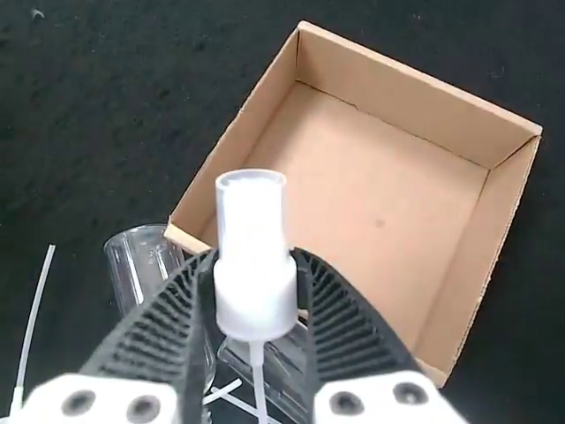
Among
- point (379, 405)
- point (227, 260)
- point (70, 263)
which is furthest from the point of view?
point (70, 263)

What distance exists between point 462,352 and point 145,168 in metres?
0.234

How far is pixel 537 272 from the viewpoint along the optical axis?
24.8 cm

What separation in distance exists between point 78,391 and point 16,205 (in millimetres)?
247

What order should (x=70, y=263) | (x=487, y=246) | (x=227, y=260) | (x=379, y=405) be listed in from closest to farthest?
(x=379, y=405)
(x=227, y=260)
(x=487, y=246)
(x=70, y=263)

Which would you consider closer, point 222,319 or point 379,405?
point 379,405

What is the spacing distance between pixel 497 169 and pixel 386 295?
0.108 metres

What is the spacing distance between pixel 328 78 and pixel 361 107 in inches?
1.21

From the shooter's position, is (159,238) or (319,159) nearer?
(159,238)

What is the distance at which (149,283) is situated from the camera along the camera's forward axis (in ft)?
0.744

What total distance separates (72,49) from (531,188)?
0.351 metres

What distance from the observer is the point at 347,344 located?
3.63 inches

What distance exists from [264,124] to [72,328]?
0.181m

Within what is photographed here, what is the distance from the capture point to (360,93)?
26.9 centimetres

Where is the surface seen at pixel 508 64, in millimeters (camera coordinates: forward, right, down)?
(298, 172, -106)

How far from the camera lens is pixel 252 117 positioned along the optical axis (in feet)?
0.839

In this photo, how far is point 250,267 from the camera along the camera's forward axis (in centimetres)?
11.5

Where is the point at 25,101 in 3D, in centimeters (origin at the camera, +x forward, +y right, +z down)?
(30.3, -19.0, -8.0)

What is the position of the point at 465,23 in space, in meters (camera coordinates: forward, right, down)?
(0.311, 0.146, -0.142)

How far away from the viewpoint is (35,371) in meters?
0.241

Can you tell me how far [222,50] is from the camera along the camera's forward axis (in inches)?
12.22

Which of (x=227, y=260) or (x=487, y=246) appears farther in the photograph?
(x=487, y=246)

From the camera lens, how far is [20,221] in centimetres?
27.2
